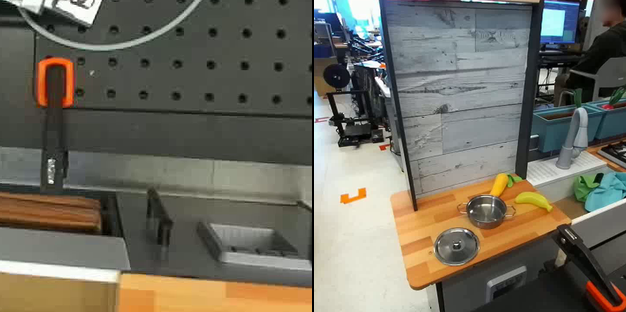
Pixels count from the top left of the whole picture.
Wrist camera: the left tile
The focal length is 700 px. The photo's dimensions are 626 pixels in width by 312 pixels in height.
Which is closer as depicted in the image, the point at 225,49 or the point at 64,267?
the point at 225,49

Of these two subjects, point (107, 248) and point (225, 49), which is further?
point (107, 248)

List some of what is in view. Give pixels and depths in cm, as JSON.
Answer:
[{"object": "long white sink", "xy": [29, 254], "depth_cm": 82.7}]

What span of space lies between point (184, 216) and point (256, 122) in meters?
0.543

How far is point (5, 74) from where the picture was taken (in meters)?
0.593

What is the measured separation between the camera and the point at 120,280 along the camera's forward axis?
2.536 ft

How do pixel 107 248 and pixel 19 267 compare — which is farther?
pixel 107 248

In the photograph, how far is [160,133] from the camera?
602mm

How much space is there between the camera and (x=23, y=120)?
59.8 cm

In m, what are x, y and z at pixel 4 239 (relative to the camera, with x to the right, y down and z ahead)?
(-0.196, 0.109, 0.888)

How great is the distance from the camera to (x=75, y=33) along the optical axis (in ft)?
1.923

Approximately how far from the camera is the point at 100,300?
837 millimetres

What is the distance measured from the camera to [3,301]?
0.835m

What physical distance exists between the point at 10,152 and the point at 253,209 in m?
0.465

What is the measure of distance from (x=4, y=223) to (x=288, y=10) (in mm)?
600

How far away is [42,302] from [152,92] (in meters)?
0.363

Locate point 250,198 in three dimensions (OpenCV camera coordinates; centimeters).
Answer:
(16.5, 7.8, 135.0)

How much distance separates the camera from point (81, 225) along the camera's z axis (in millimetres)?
1033
